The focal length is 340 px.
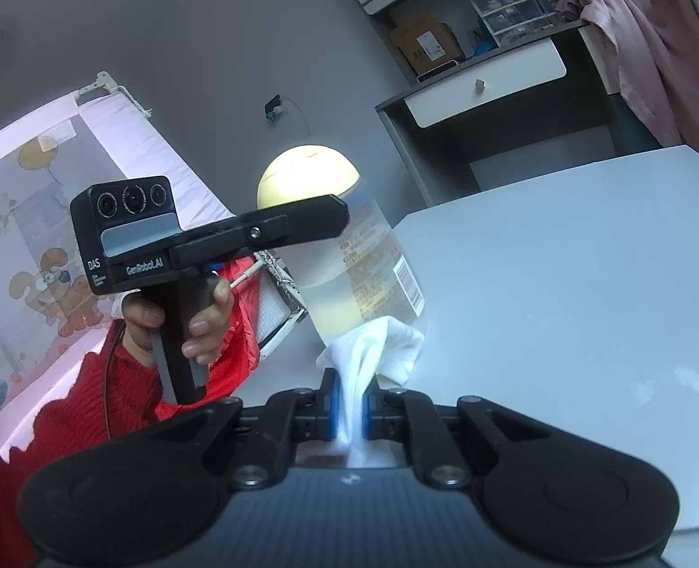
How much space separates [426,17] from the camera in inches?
46.11

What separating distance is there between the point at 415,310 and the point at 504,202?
0.789ft

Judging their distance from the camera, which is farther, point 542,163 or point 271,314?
point 542,163

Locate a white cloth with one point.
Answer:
(377,350)

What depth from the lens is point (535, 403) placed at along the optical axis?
12.4 cm

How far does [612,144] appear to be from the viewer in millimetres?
1110

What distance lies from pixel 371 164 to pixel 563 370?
79.11 inches

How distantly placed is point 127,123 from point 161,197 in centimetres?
68.0

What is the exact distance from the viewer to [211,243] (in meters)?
0.141

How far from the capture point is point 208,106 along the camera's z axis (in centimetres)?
220.5

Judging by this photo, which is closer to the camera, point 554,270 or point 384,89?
point 554,270

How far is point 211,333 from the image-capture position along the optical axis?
221mm

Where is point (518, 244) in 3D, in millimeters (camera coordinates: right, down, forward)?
(143, -35, 260)

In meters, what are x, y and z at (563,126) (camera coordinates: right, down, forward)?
(0.995, -0.753, 1.225)

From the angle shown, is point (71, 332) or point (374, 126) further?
point (374, 126)

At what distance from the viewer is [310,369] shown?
0.811 feet

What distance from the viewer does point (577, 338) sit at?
140mm

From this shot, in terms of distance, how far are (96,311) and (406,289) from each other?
2.042 ft

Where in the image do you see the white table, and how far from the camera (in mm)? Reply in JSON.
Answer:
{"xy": [558, 287], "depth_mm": 184}
